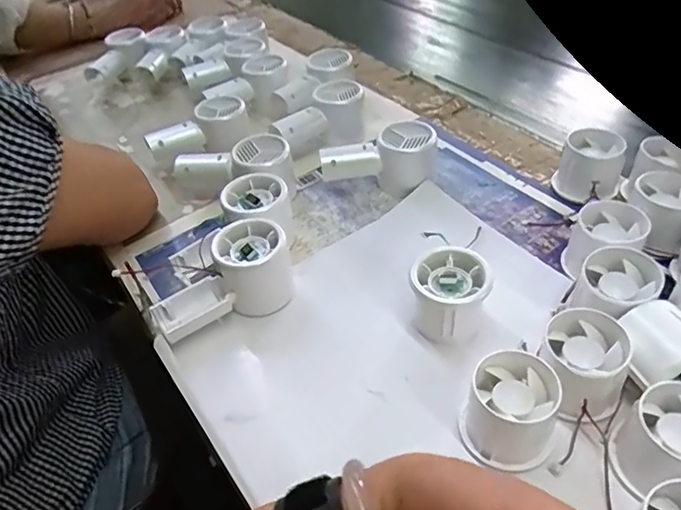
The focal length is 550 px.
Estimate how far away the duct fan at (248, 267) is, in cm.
44.3
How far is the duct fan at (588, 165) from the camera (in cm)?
51.0
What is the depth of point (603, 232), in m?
0.406
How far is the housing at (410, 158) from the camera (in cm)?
53.6
